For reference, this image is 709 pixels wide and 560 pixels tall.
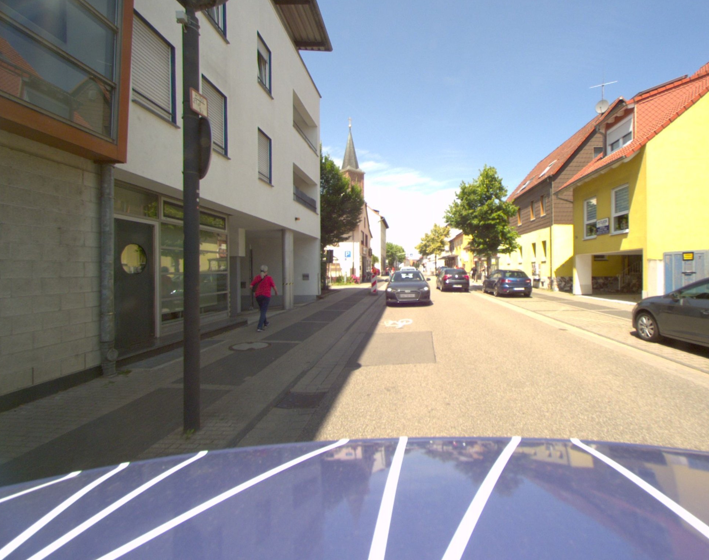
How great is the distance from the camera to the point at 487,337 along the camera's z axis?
7.40 m

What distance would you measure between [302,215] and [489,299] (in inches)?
385

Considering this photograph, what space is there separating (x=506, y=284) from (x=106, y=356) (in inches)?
592

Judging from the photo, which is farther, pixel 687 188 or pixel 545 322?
pixel 687 188

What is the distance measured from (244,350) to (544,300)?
13.3 meters

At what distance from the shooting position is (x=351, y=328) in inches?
372

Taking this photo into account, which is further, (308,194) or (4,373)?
(308,194)

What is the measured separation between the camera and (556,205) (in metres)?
18.3

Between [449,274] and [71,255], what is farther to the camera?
[449,274]

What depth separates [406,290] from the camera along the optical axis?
13.2 metres

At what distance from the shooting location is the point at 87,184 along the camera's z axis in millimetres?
5078

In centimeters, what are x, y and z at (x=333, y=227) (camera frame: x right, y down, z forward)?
(-93, -288, 1863)

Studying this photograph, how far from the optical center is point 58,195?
4.69 meters

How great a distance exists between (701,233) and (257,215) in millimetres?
15161

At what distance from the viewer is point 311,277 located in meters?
16.4

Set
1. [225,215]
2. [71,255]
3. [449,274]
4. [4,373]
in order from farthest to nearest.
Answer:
[449,274] → [225,215] → [71,255] → [4,373]

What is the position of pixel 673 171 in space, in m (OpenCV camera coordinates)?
(11.52, -3.91, 10.30)

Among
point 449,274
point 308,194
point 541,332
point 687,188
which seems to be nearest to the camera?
point 541,332

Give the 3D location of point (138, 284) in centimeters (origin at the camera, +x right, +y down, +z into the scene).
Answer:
(-383, 7, 681)

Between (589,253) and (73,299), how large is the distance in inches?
704

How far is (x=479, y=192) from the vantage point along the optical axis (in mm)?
19001

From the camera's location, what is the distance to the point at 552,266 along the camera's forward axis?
61.1 feet

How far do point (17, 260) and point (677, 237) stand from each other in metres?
16.5
